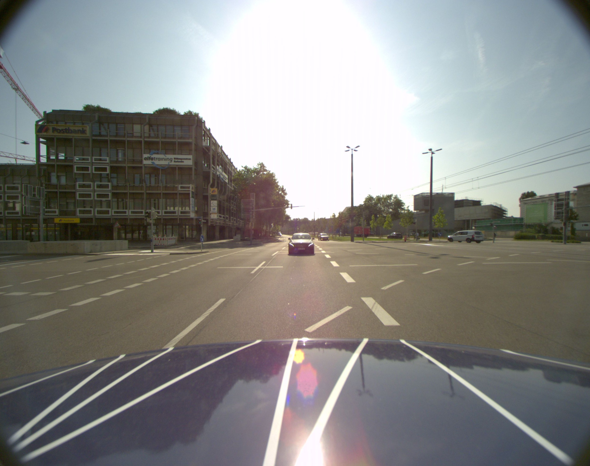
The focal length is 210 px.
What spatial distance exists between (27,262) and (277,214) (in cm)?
4299

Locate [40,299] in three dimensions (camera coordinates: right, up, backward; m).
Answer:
(-6.95, -1.75, -5.64)

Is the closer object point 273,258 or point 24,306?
point 24,306

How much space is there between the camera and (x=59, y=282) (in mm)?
7348

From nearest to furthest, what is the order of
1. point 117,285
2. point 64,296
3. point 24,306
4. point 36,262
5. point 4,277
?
point 24,306
point 64,296
point 117,285
point 4,277
point 36,262

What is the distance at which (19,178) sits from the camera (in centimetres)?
3453

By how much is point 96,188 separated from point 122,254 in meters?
25.9

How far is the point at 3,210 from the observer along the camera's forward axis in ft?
110

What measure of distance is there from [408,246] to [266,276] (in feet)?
57.2

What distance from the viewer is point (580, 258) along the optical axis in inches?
450

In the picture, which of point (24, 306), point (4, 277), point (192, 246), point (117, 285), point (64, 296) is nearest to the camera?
point (24, 306)

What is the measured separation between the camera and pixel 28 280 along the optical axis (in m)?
7.84

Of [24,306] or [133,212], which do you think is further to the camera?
[133,212]

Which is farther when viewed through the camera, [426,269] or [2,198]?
[2,198]

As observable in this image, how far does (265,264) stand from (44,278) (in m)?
8.61

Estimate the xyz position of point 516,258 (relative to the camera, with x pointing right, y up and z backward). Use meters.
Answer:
(12.27, -1.29, -11.54)

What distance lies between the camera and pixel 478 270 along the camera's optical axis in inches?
329

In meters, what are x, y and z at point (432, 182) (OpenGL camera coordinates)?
(21.53, 8.39, -32.78)

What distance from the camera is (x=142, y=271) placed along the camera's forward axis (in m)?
9.36

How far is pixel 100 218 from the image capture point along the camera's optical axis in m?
33.0

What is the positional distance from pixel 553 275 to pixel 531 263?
3526 mm

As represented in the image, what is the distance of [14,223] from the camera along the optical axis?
34698 mm

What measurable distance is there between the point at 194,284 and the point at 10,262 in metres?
13.9
